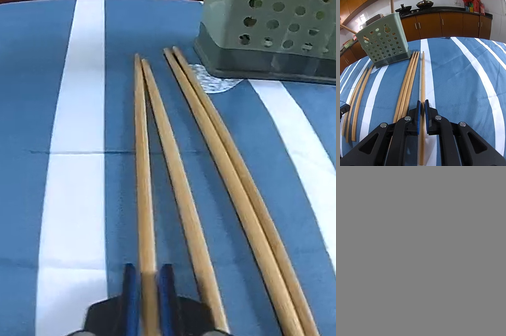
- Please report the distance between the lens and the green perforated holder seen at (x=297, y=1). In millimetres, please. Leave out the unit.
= 195
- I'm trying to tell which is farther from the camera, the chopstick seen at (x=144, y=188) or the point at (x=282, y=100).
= point at (x=282, y=100)
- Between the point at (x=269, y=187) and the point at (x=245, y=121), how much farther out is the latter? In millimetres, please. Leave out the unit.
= 33
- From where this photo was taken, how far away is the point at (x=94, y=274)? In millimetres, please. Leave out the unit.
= 125
